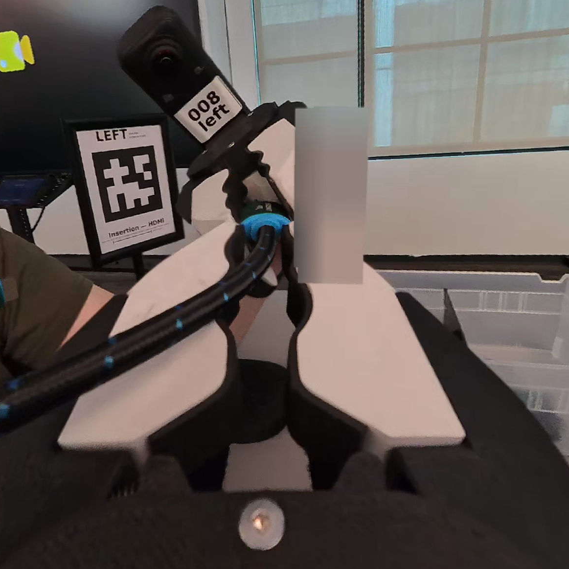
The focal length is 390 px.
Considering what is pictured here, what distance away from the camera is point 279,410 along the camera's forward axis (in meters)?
0.438

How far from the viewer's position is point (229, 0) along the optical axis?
244.5 cm

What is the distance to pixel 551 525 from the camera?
5.8 centimetres

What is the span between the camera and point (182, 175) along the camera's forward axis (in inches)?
103.31

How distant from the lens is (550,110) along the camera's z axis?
8.212ft

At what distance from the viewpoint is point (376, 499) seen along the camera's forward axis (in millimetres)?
56

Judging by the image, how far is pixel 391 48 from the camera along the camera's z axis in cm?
248.9

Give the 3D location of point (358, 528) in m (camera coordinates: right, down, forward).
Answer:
(0.009, 0.030, 0.053)

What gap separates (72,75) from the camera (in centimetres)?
138.2

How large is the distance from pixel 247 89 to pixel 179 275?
2905mm

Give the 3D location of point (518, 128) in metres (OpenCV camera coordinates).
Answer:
(1.523, -1.037, 2.568)

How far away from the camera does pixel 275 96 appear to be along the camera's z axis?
2.702 m

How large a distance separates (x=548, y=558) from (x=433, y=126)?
2.971m

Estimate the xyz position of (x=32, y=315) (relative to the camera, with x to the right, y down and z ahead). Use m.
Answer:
(-0.266, 0.030, 0.407)

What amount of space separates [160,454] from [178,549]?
18mm
